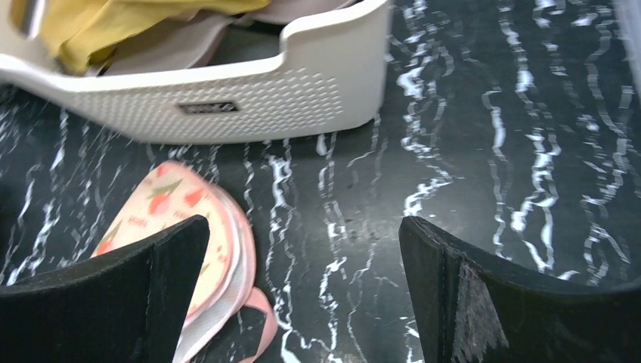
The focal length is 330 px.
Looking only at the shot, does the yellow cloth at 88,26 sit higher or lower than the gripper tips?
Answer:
higher
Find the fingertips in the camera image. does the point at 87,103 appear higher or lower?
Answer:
higher
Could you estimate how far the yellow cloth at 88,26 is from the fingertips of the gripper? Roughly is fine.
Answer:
28 centimetres
